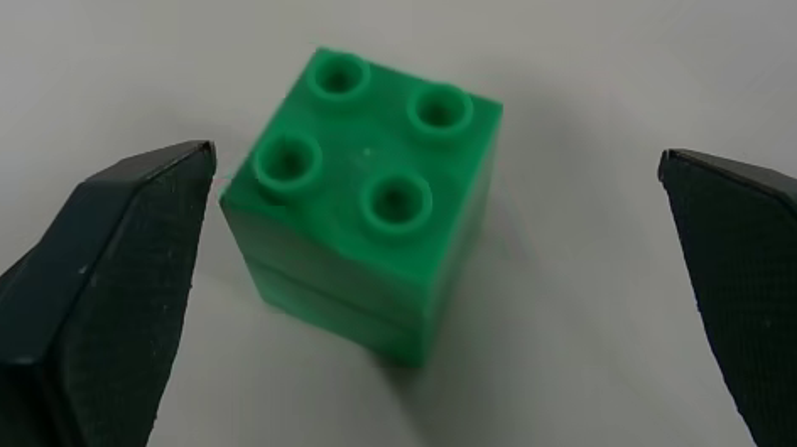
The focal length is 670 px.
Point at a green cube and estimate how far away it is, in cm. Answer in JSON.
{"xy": [357, 196], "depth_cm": 9.9}
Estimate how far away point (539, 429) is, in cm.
10.5
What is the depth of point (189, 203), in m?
0.093
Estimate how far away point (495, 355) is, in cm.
11.4
